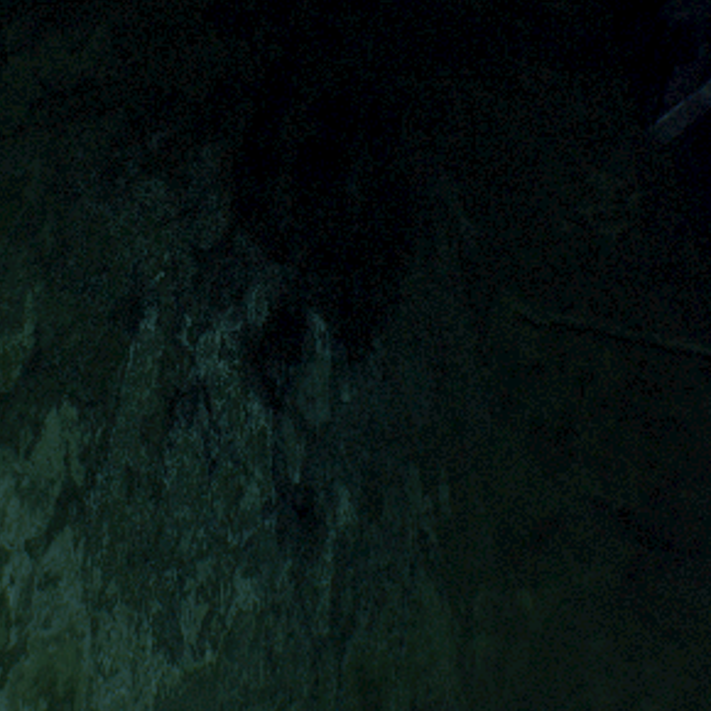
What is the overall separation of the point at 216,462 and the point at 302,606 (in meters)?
0.25

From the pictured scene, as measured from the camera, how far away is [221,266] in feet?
4.82

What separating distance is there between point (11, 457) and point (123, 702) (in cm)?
36

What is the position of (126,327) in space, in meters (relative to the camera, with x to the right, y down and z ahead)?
(-0.40, -0.05, 1.31)

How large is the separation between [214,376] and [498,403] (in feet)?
1.66

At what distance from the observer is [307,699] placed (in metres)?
1.23

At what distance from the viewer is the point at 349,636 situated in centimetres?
130

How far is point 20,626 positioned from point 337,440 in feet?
1.97

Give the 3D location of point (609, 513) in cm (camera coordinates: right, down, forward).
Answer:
(41, 25, 148)

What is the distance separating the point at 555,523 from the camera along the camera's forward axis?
4.66 ft

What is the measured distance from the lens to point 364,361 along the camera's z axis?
1.55 metres

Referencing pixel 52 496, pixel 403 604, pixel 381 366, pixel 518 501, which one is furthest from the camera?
pixel 381 366

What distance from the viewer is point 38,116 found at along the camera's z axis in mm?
1392

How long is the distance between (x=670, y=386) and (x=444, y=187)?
575mm

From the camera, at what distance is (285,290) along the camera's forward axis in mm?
1523

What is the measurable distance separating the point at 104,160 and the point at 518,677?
1.09m

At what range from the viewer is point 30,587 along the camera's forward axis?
3.54 ft

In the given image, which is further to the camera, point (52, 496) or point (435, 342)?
point (435, 342)

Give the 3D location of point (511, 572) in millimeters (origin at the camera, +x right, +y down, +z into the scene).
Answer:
(222, 318, 1337)

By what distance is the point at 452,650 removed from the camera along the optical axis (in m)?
1.23

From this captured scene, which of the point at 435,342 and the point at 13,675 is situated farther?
the point at 435,342

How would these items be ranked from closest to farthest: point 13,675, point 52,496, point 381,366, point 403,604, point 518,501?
1. point 13,675
2. point 52,496
3. point 403,604
4. point 518,501
5. point 381,366
